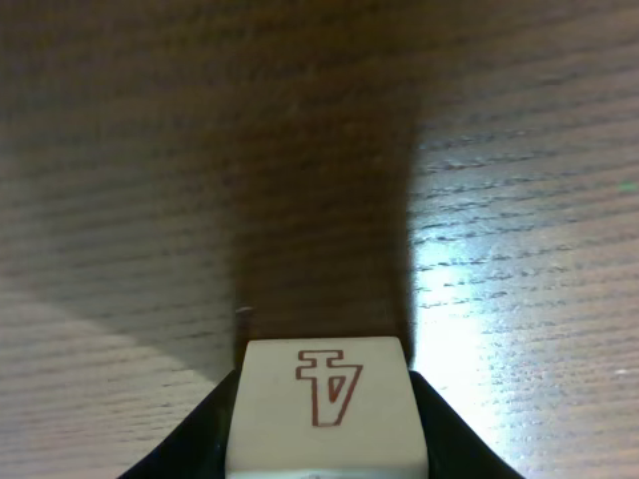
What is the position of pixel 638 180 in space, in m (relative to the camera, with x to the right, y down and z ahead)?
(0.052, -0.010, 0.069)

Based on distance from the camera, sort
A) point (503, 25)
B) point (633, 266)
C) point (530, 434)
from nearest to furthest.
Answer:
point (503, 25)
point (633, 266)
point (530, 434)

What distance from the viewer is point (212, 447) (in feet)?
0.213

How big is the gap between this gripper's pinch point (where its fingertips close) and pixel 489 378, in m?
0.039

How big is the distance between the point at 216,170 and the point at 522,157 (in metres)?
0.047

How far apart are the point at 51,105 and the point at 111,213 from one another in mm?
18

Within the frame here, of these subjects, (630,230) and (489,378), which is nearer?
(630,230)

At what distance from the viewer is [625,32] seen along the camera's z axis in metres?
0.057

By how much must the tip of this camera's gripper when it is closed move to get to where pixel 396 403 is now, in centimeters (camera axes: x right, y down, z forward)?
(1.3, -0.6, -2.2)

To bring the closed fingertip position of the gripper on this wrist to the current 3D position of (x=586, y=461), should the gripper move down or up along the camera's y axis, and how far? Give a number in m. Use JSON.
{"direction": "down", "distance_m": 0.029}

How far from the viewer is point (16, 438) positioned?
0.105m

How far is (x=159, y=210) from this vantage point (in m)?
0.070

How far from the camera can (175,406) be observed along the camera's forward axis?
9.9 centimetres

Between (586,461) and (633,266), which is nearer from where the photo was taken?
(633,266)

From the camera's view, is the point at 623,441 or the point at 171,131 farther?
the point at 623,441

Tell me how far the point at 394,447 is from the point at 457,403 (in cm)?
4.2

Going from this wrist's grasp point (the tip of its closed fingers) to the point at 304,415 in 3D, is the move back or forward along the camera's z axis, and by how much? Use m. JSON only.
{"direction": "back", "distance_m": 0.024}

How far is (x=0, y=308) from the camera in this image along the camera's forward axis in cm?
8.1

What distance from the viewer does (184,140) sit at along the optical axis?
0.208ft

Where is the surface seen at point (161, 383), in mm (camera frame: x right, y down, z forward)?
(-35, 32, 95)

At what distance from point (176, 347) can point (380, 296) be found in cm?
4.3

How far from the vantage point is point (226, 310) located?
0.083 m

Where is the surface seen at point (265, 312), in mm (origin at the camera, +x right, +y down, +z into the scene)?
(-10, 14, 84)

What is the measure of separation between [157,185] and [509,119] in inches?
2.13

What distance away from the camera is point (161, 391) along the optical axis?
0.097 meters

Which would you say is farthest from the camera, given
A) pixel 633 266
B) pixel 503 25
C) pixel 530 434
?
pixel 530 434

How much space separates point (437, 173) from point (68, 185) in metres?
0.057
